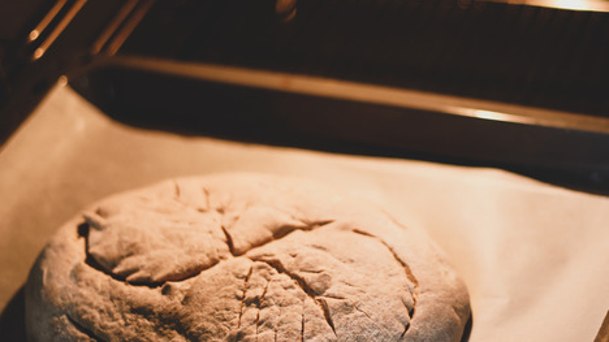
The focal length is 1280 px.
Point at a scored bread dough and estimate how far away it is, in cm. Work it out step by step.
Pixel: (243, 310)
Opposite edges: (29, 298), (466, 321)
Apparent span = √((466 − 29)² + (321 − 298)²) = 438 px
Physical span ≈ 22.0 cm
Distance = focal length × physical span ÷ apparent span = 1280 × 22.0 ÷ 438 = 64.3 cm
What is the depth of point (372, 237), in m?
0.675
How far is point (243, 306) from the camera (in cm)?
63.2
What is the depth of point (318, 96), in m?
0.768
